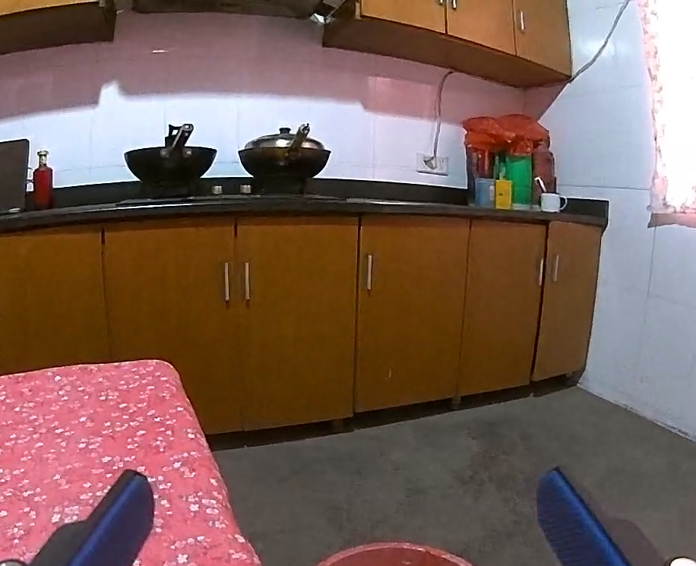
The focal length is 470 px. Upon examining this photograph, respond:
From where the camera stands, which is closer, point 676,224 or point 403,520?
point 403,520

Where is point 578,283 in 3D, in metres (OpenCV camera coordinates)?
(0.990, -0.020, 1.842)

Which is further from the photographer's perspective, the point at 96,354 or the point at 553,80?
the point at 553,80

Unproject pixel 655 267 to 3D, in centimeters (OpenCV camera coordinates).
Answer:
(124.6, -10.2, 160.7)

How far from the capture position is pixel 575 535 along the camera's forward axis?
91 mm

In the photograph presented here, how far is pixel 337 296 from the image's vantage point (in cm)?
144.9

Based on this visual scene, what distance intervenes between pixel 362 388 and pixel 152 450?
3.717ft

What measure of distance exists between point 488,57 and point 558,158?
615mm

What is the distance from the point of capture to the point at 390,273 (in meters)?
1.505

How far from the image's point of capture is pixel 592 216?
182.2cm

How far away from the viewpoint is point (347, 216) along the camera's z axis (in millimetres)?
1421

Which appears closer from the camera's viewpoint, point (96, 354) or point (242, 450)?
point (96, 354)

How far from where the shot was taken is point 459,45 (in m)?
1.770

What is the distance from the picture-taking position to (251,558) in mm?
309

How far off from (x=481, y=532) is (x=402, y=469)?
35.5 centimetres

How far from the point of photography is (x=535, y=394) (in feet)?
6.180

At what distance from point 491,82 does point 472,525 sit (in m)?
2.088

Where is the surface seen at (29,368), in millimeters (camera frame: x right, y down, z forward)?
(-922, 214, 1104)

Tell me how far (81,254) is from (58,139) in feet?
2.425

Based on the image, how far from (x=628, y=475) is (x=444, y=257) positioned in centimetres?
96.2

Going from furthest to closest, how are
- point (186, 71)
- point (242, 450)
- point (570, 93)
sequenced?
point (570, 93)
point (186, 71)
point (242, 450)

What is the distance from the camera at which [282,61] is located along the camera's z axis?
5.957 feet

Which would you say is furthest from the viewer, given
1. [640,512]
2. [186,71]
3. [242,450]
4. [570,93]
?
[570,93]
